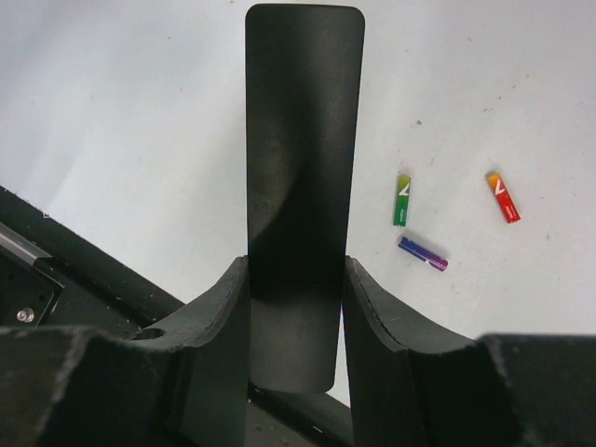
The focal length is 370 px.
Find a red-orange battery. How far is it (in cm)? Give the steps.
Position in the image: (497, 185)
Edges: (492, 173), (514, 221)
Size in pixels = sqrt((514 - 492)**2 + (221 - 173)**2) = 53 px
Real size ~ 4.4 cm
Depth = focal length * real size / size in pixels = 370 * 4.4 / 53 = 30.7 cm
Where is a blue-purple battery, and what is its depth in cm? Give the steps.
Position in the image: (433, 260)
Edges: (399, 240), (446, 267)
Size in pixels = sqrt((446 - 399)**2 + (267 - 240)**2) = 54 px
Real size ~ 4.4 cm
Depth = focal length * real size / size in pixels = 370 * 4.4 / 54 = 30.1 cm
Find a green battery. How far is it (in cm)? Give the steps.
Position in the image: (404, 182)
Edges: (399, 225), (405, 175)
Size in pixels = sqrt((405 - 399)**2 + (225 - 175)**2) = 50 px
Real size ~ 4.4 cm
Depth = focal length * real size / size in pixels = 370 * 4.4 / 50 = 32.6 cm
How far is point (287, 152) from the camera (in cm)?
12.8
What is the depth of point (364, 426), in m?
0.092
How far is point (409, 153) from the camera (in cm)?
32.0
